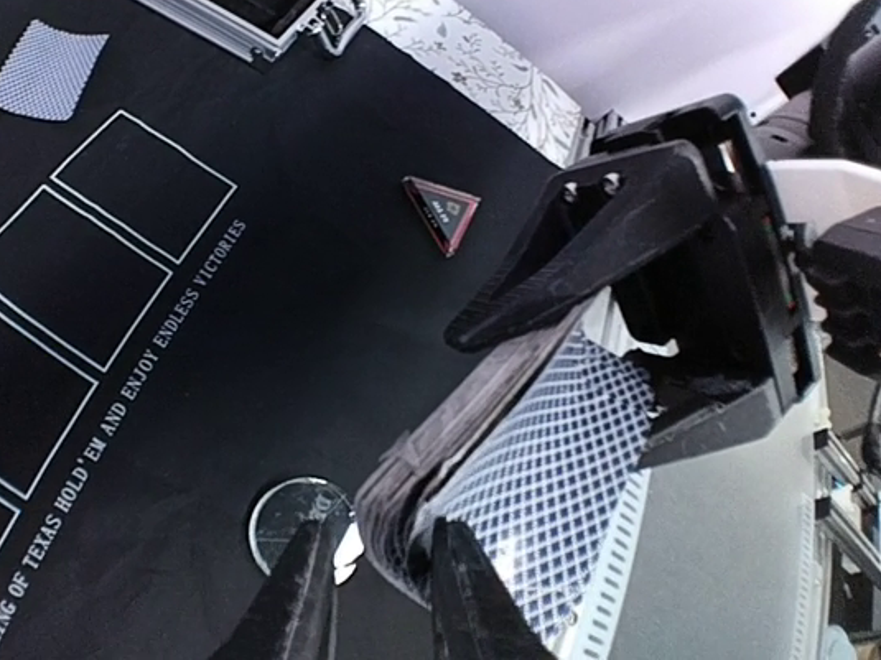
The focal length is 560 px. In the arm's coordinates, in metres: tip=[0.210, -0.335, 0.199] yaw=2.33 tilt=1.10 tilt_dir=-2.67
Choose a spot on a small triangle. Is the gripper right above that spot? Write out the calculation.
Small triangle: pixel (447, 208)
Spot straight below the gripper: (384, 542)
Gap right in the image ≈ 0.152 m
Gap up in the image ≈ 0.257 m
Image right, in the arm's axes = (cos(yaw), sin(yaw)) = (cos(2.33), sin(2.33)) = (-0.688, 0.725)
Image up, in the arm's axes = (-sin(yaw), cos(yaw)) = (-0.725, -0.688)
Move = gap right × image right + gap up × image up = 0.152 × (-0.688, 0.725) + 0.257 × (-0.725, -0.688) = (-0.291, -0.067) m
New position = tip + move = (0.210, -0.335) + (-0.291, -0.067) = (-0.081, -0.402) m
Distance to move = √((-0.291)² + (-0.067)²) = 0.299 m
Lined up (within 0.02 m)? 0.299 ≥ 0.02, so no
